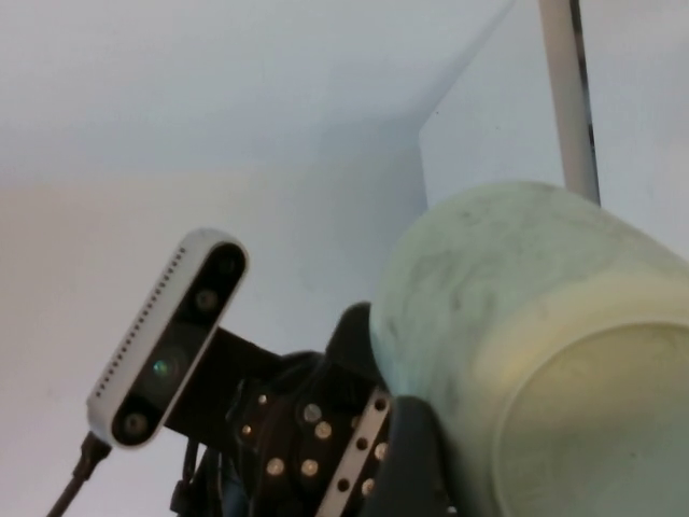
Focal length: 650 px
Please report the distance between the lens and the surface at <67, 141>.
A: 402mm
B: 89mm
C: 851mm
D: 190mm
C
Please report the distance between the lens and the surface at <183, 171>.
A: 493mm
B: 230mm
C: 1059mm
C
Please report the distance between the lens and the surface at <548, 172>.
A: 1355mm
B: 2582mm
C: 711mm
C
